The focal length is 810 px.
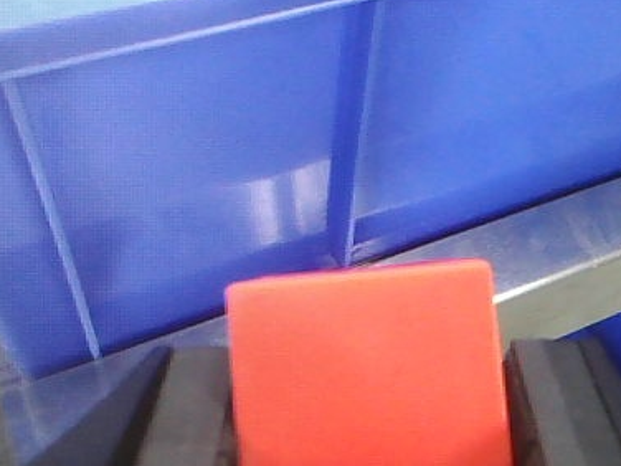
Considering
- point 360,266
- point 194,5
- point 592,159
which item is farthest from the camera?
point 592,159

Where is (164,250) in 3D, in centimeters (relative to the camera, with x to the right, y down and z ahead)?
(-5.0, 0.6, 28.8)

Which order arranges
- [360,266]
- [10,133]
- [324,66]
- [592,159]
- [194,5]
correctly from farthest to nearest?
1. [592,159]
2. [360,266]
3. [324,66]
4. [10,133]
5. [194,5]

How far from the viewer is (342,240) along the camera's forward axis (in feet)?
1.046

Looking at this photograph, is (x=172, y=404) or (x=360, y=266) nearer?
(x=172, y=404)

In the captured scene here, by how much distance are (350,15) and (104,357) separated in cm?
15.6

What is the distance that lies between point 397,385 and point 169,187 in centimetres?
17.6

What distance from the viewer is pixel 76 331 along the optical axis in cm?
29.9

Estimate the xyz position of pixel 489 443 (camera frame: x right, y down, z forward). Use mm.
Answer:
(23, 26, 103)

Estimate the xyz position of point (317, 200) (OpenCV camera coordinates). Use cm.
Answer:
(0.3, -1.2, 30.2)

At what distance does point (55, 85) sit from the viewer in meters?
0.220

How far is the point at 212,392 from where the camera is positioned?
0.341 feet

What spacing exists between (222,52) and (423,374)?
0.153m

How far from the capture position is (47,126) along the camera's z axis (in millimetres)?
229

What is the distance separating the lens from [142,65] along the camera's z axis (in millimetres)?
226

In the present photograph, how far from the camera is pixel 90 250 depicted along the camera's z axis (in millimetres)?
272

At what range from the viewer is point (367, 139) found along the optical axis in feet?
0.940

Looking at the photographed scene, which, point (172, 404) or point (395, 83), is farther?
point (395, 83)

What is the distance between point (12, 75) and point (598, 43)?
20.9cm

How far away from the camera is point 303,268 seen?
1.073ft

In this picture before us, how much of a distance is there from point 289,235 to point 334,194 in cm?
2.5

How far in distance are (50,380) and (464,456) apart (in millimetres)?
229

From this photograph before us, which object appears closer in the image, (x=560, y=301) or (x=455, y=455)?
(x=455, y=455)
